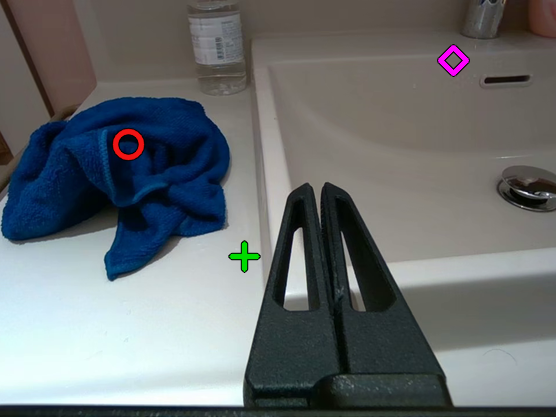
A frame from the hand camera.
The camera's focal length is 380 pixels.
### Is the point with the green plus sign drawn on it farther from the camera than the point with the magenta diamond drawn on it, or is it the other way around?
The point with the magenta diamond drawn on it, by depth.

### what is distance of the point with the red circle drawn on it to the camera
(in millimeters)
276 mm from the camera.

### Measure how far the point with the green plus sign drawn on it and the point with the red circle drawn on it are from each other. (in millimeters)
The distance is about 120 mm.

